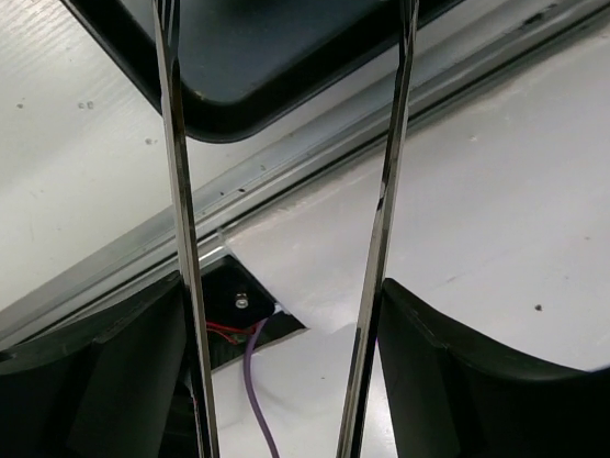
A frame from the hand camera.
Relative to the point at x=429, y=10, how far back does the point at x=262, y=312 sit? 147 mm.
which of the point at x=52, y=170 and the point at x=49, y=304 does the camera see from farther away The point at x=49, y=304.
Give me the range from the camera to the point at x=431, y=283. 376 mm.
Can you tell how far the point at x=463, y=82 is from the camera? 282 mm.
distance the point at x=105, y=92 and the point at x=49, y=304 208 mm.
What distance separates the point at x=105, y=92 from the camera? 250 mm.
